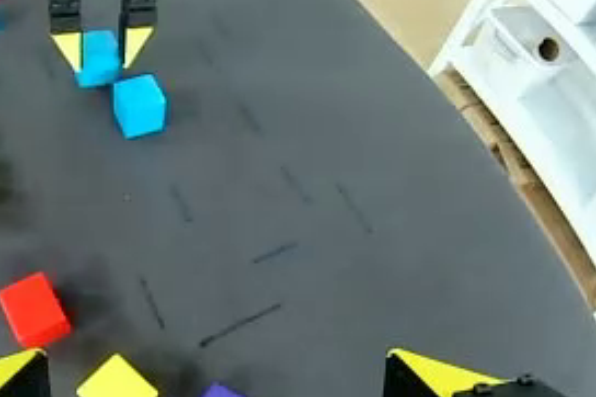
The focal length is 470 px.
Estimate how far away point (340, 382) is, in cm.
26.5
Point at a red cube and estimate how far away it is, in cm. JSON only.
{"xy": [31, 308], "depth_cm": 22.5}
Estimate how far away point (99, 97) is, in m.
0.35
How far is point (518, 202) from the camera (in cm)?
37.3
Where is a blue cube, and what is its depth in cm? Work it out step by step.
Position in the image: (139, 99)
Endpoints: (132, 77), (146, 132)
Span in the image = √((146 - 132)² + (132 - 77)²) = 57 px
Actual span ≈ 4.1 cm
Distance from the camera = focal length · actual span / span in the image = 470 · 4.1 / 57 = 33.8 cm
